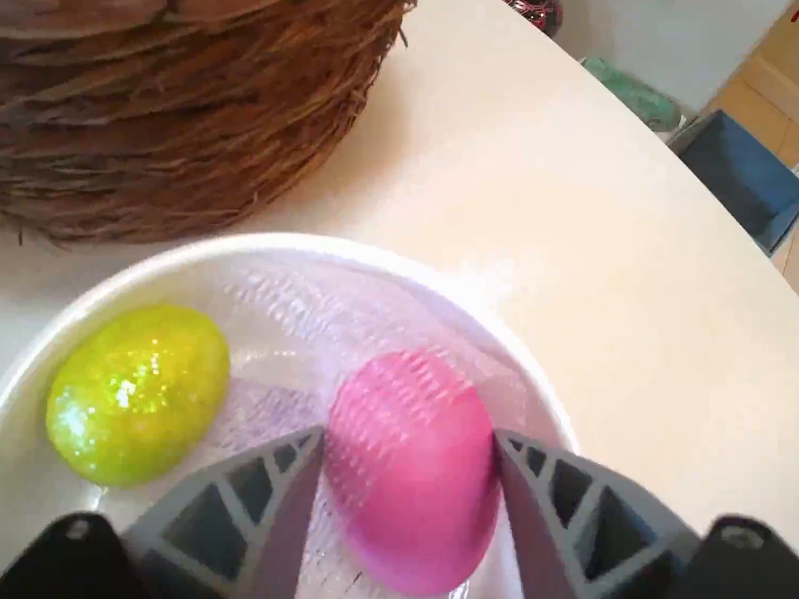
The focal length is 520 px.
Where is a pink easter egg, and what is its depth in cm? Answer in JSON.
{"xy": [410, 472], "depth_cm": 11.1}
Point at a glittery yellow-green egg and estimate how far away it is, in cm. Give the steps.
Pixel: (135, 395)
Opposite edges: (70, 465), (208, 318)
Span in pixels = sqrt((208 - 70)**2 + (465 - 318)**2) = 202 px
Physical span ~ 4.4 cm
Distance = focal length * physical span / span in pixels = 520 * 4.4 / 202 = 11.3 cm
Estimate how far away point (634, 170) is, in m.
0.278
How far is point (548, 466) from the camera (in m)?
0.101
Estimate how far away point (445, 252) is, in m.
0.217
